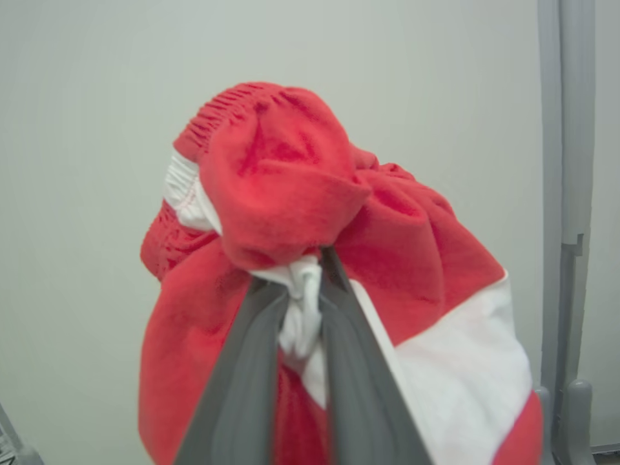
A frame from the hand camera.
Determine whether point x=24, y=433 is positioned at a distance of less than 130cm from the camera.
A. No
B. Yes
B. Yes
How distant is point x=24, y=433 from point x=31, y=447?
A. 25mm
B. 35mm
B. 35mm
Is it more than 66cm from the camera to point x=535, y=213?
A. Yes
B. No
B. No
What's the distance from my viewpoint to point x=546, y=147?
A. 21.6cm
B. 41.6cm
B. 41.6cm
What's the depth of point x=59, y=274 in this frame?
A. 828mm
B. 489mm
B. 489mm
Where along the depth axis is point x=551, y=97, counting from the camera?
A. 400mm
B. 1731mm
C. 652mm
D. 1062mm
A. 400mm
